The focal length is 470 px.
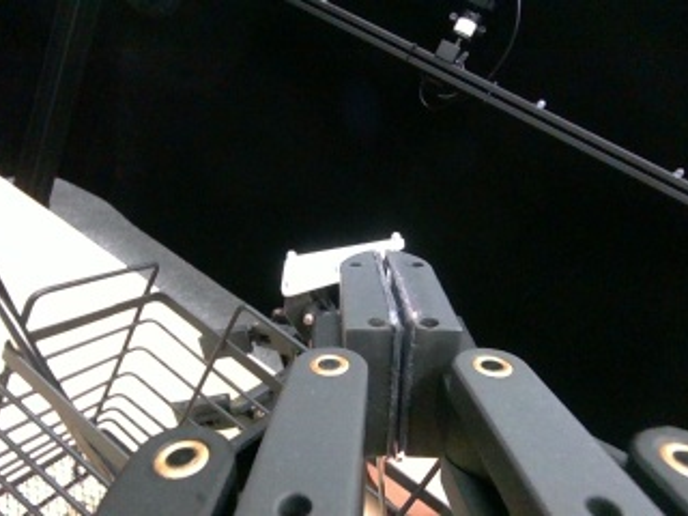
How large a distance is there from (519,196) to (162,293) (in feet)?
3.335

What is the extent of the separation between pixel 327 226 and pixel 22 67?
3.106ft

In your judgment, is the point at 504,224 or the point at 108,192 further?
the point at 108,192

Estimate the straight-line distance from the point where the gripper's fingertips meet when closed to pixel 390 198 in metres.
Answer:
1.112

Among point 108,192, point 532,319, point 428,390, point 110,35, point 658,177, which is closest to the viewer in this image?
point 428,390

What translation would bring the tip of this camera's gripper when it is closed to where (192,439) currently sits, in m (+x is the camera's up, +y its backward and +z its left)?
(-0.016, 0.055, 0.028)

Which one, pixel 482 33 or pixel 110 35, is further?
pixel 110 35

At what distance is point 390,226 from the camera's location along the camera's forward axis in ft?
4.018

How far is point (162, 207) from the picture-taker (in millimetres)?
1455

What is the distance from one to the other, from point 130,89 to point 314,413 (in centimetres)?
157.7

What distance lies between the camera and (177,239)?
1.464 m

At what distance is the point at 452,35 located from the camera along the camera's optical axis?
1045mm

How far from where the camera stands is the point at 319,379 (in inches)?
2.68

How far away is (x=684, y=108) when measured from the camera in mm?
950

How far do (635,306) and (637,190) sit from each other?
0.266 meters

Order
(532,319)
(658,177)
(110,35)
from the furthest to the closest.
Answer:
(110,35), (532,319), (658,177)

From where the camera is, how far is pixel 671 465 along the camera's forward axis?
0.053 meters

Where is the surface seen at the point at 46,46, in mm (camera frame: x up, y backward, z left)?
(593, -1278, 833)

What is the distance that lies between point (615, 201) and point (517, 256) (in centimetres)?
24.2

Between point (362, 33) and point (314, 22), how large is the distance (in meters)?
0.168

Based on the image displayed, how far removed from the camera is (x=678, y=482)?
0.050 metres

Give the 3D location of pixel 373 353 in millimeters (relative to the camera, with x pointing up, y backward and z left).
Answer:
(-17, -83, -5)

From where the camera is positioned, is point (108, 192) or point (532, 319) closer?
point (532, 319)

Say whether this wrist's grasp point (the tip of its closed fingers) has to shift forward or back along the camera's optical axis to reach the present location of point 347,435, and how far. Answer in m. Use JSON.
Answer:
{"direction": "back", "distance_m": 0.056}

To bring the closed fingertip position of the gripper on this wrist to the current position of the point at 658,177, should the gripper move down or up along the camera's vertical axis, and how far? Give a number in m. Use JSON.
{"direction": "up", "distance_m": 0.171}

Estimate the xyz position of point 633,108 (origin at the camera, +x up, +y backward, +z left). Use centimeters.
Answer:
(31.4, -97.9, -60.8)

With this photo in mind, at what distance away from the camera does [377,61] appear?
1.139 metres
